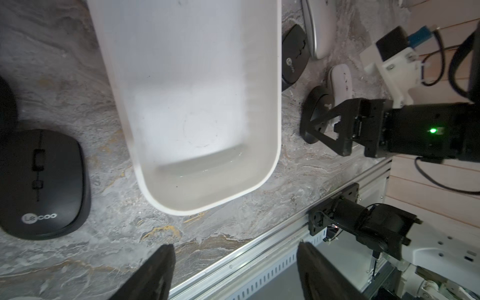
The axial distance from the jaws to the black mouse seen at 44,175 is 5.6 centimeters.
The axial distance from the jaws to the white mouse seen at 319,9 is 25.5 centimeters.
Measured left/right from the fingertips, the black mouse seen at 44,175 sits 16.1 centimeters left.
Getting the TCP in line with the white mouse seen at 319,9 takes 12.7 centimeters right and 15.5 centimeters up.
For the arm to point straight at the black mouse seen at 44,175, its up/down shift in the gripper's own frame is 0.9 centimeters up.
